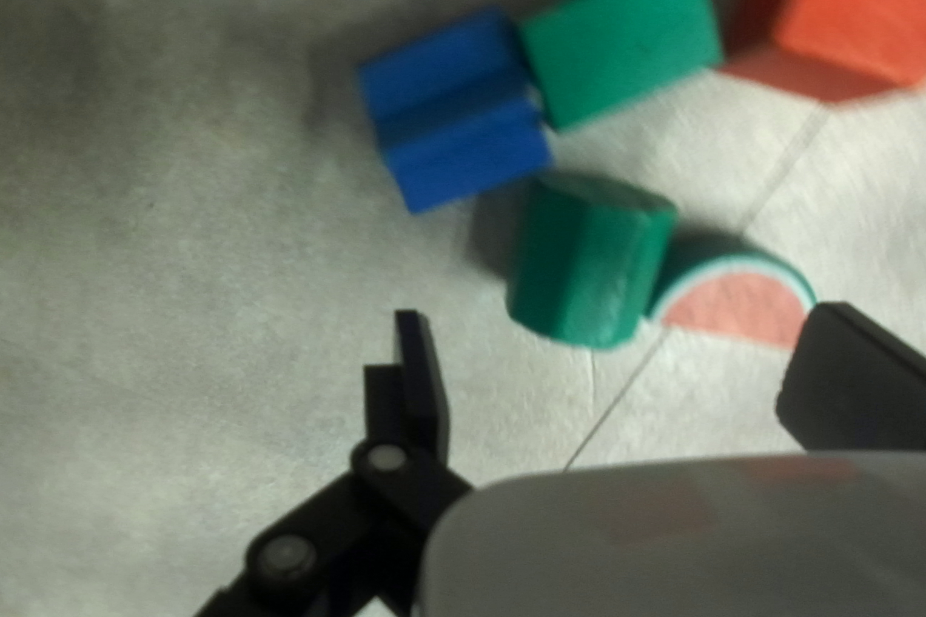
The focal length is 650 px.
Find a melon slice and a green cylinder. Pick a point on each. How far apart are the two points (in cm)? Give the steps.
Melon slice: pixel (742, 300), depth ≈ 19.2 cm
Green cylinder: pixel (590, 262), depth ≈ 17.4 cm
Difference in the image plane ≈ 5.2 cm
Depth difference = 19.2 − 17.4 = 1.8 cm
Total distance = √(difference in the image plane² + depth difference²) = √(5.2² + 1.8²) = 5.5 cm
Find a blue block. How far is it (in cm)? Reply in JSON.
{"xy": [457, 111], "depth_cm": 16.1}
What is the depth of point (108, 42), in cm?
19.5
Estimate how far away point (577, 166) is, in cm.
20.0
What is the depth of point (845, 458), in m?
0.083
